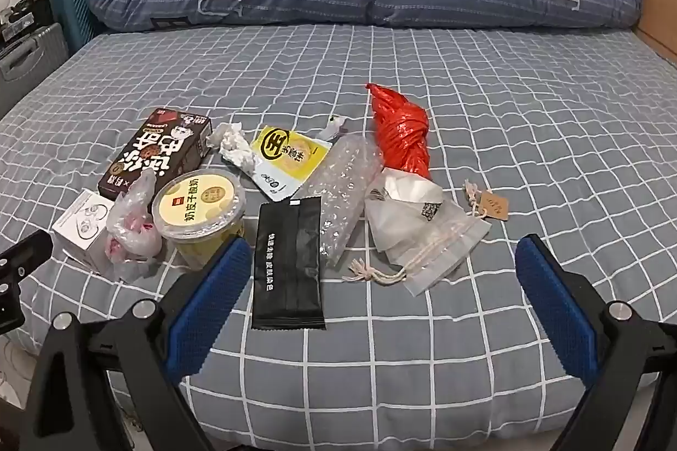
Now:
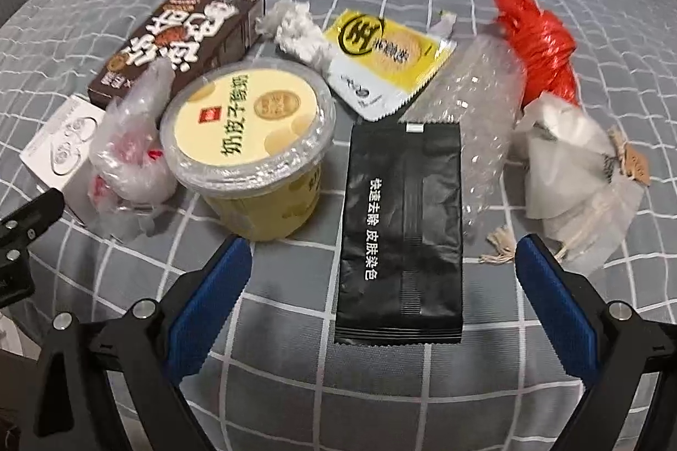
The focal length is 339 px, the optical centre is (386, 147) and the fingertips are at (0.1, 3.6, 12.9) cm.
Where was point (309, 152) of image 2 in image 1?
[228, 218]
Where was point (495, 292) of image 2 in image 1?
[350, 298]
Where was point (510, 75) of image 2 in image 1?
[365, 160]
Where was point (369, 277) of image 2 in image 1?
[269, 289]
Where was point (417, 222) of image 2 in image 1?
[293, 256]
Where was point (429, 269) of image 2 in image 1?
[301, 282]
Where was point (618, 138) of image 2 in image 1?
[469, 188]
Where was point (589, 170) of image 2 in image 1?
[412, 215]
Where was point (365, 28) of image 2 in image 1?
[277, 138]
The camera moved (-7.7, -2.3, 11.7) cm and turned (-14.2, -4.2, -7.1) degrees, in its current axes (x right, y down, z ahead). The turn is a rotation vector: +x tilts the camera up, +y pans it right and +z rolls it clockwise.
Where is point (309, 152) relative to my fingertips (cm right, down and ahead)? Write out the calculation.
In image 1: (228, 218)
Lens distortion: too large to triangulate
Estimated depth ~ 14.0 cm
Right of the camera = (x - centre x) * depth / focal length = (309 - 386) * 14.0 / 339 = -3.2 cm
Down from the camera = (y - centre y) * depth / focal length = (152 - 147) * 14.0 / 339 = 0.2 cm
From the fingertips = (right, down, depth) - fingertips = (-3.2, 0.2, 14.0) - (0.1, 3.6, 12.9) = (-3.3, -3.4, 1.1) cm
Between the fingers? no
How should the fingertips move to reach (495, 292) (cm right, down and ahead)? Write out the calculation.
In image 1: (350, 298)
Lens distortion: too large to triangulate
Estimated depth ~ 15.9 cm
Right of the camera ~ 5.8 cm
Down from the camera ~ 7.6 cm
From the fingertips = (right, down, depth) - fingertips = (5.8, 7.6, 15.9) - (0.1, 3.6, 12.9) = (5.7, 4.0, 3.0) cm
Between the fingers? no
